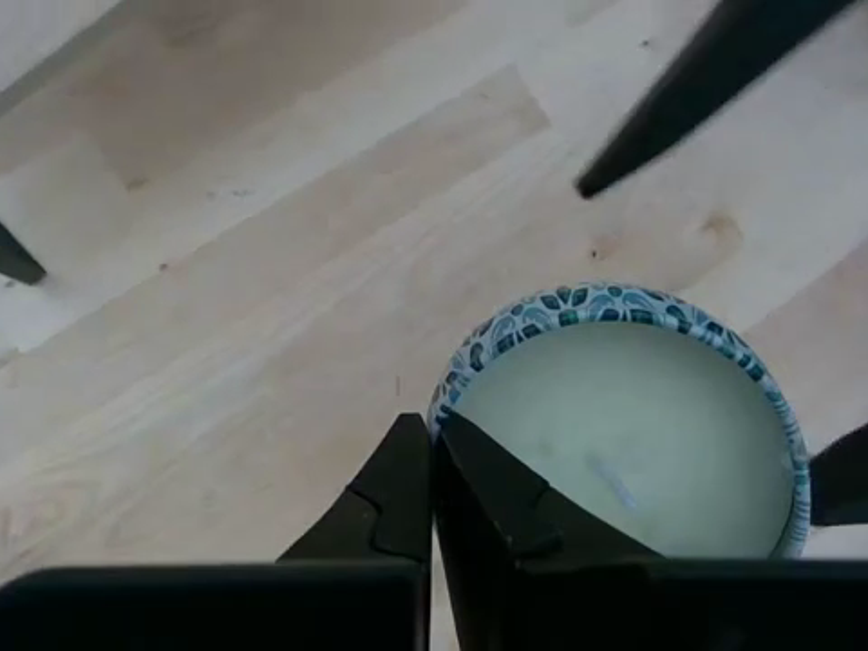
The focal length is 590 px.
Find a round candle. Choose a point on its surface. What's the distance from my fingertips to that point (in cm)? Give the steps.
Where the fingertips would meet: at (420, 433), depth ≈ 11.0 cm
Round candle: at (621, 407), depth ≈ 12.0 cm
Forward = object depth − fingertip depth = 12.0 − 11.0 = 1.0 cm
Right of the fingertips ≈ 4.2 cm
Down from the fingertips ≈ -0.3 cm
Straight-line distance = √(forward² + right² + down²) = √(1.0² + 4.2² + (-0.3)²) = 4.3 cm
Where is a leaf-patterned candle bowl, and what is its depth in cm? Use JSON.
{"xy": [552, 310], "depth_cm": 10.9}
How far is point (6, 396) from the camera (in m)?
0.324
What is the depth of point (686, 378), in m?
0.115
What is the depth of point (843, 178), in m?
0.412
